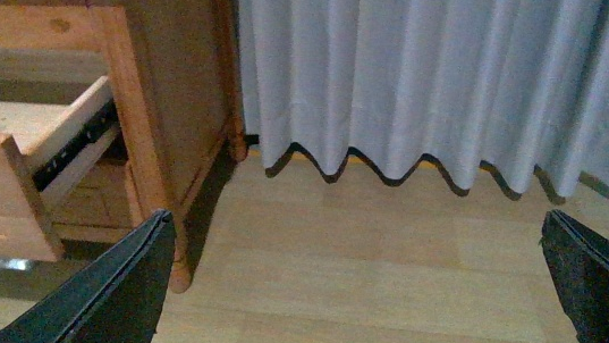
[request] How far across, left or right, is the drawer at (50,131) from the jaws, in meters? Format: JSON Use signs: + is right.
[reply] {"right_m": -0.278}
